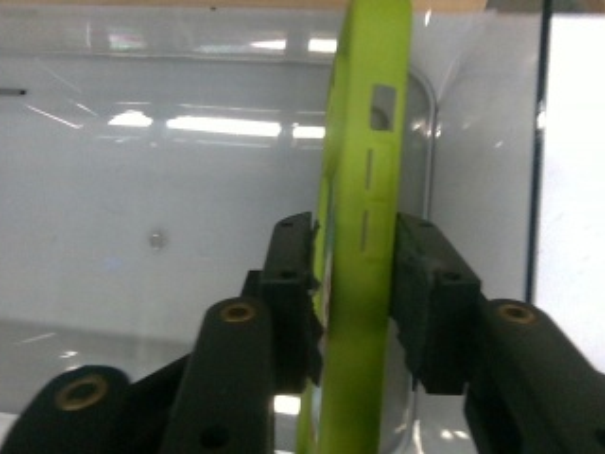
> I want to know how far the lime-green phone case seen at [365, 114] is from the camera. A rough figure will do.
4 inches
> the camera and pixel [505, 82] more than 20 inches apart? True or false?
false
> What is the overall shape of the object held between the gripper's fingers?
Long, thin and flat-sided
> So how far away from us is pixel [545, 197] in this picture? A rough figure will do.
6 inches
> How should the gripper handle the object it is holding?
Keep a steady, gentle grip on its sides so it doesn't slip or bend.
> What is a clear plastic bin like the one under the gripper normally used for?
It is normally used for storing or carrying things.
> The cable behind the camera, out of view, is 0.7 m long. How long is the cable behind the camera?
The cable behind the camera is 0.7 m long.
